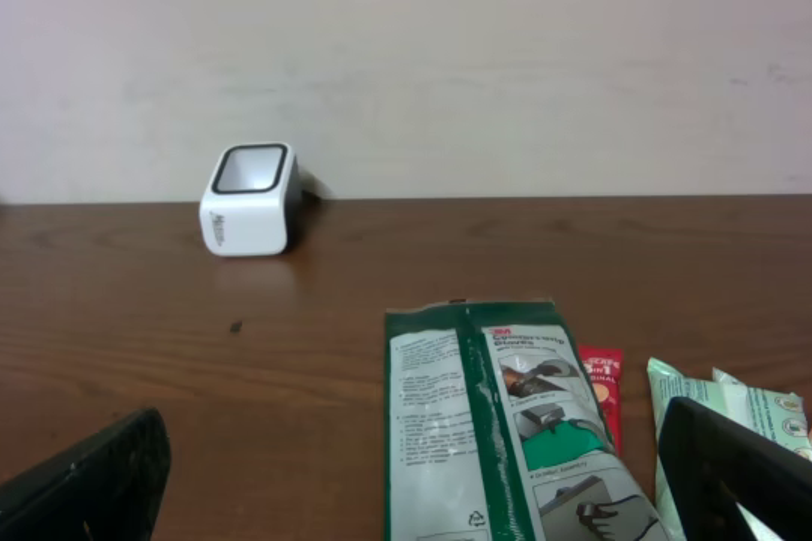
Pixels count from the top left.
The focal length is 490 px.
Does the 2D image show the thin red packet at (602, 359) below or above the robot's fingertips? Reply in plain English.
The thin red packet at (602, 359) appears above the robot's fingertips in the 2D image.
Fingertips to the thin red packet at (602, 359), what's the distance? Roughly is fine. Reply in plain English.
That's about 11in.
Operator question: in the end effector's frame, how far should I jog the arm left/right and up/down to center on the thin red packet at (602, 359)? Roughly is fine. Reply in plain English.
It's 5in right and 5in down.
